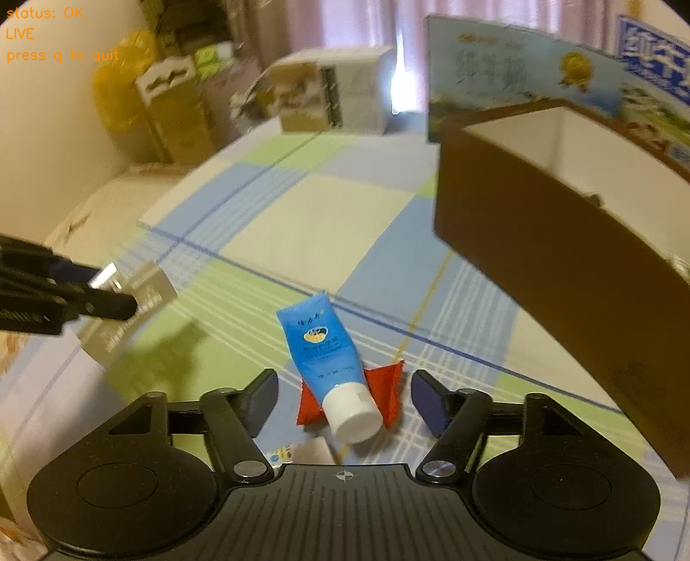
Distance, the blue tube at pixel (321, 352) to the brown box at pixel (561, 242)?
Straight line: 17.7 cm.
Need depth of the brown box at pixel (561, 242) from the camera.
17.5 cm.
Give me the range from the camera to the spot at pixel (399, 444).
18.9 cm from the camera.
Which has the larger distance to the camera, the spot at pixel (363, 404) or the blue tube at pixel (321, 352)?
The blue tube at pixel (321, 352) lies farther out.
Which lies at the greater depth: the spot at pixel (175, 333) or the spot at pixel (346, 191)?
The spot at pixel (346, 191), it's more distant.
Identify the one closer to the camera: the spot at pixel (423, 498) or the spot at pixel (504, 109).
It's the spot at pixel (423, 498).
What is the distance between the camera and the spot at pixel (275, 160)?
Its depth is about 44.4 cm.
